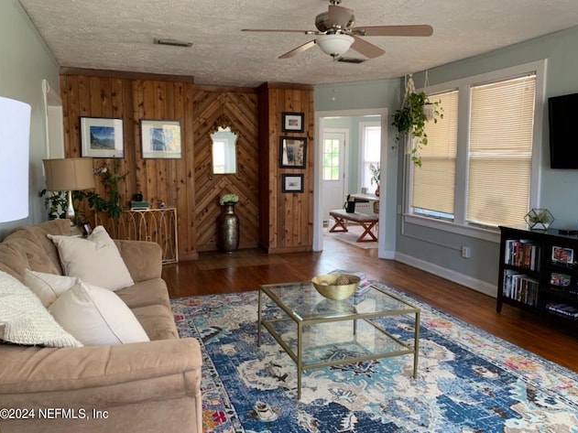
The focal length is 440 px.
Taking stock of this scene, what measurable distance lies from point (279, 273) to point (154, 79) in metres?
2.97

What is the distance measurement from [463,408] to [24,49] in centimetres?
383

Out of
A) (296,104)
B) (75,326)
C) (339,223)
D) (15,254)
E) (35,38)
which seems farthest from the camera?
(339,223)

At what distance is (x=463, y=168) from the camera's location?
496cm

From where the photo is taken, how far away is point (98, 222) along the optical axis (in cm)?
573

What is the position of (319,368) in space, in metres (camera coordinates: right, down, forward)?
(0.17, 0.88, 2.57)

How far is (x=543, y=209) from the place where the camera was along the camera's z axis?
3967mm

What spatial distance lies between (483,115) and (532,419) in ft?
10.7

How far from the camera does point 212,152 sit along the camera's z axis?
6789 millimetres

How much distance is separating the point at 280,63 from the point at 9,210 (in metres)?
4.31

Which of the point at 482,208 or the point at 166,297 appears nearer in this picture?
the point at 166,297

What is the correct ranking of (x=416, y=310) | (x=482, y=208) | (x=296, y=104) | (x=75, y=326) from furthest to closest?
(x=296, y=104) → (x=482, y=208) → (x=416, y=310) → (x=75, y=326)

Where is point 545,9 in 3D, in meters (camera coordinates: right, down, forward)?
(1.88, -1.51, 3.24)

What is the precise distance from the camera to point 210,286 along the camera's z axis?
4878 mm

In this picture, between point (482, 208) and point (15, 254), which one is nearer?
point (15, 254)

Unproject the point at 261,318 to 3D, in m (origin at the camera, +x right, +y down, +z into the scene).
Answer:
(-0.22, 0.82, 3.56)

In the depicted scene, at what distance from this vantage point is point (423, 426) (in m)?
2.25

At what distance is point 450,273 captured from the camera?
513 cm

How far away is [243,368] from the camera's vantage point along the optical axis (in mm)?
2890

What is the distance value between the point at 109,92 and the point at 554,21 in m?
4.87

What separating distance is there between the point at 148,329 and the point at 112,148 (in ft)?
13.3

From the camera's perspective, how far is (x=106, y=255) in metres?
3.00

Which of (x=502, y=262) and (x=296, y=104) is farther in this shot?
(x=296, y=104)
